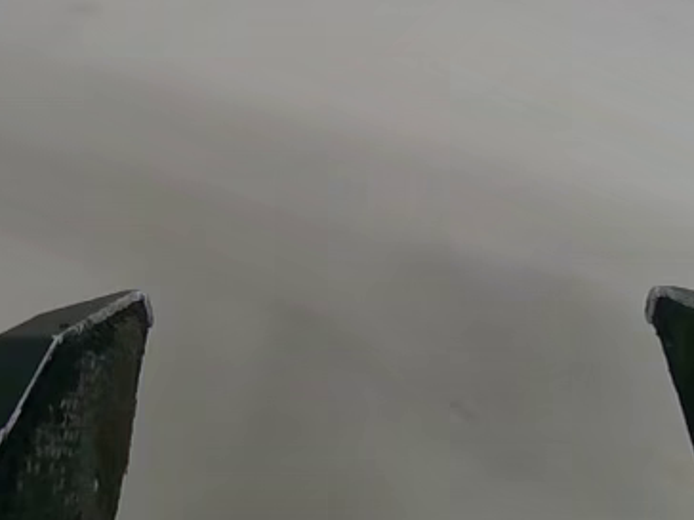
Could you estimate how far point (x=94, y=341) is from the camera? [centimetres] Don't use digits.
Eight centimetres
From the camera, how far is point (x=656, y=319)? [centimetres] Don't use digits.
Ten centimetres
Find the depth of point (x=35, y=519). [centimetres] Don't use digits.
Six centimetres
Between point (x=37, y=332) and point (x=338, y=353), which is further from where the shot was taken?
Point (x=338, y=353)
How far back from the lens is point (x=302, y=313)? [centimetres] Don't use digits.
Thirteen centimetres
